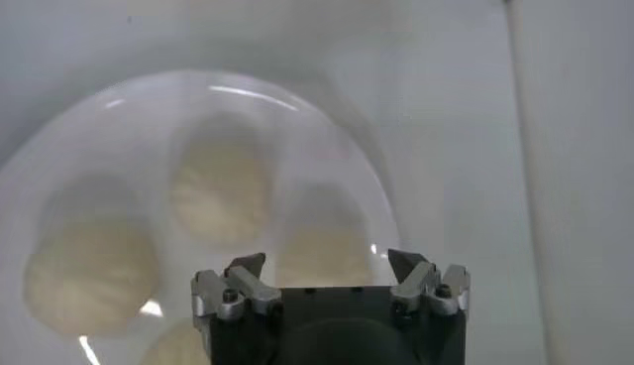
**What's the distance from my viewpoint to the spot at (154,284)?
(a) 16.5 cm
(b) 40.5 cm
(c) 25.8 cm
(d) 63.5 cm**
(c)

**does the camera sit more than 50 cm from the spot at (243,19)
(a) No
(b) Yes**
(a)

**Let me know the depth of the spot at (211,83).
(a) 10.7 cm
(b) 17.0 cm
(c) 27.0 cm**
(c)

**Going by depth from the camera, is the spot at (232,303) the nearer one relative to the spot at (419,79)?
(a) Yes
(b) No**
(a)

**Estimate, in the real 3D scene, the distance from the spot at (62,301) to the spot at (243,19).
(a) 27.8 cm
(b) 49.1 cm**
(a)

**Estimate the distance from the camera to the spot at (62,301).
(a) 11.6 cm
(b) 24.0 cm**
(b)

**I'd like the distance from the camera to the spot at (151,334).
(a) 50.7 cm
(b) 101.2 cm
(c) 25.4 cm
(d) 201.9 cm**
(c)

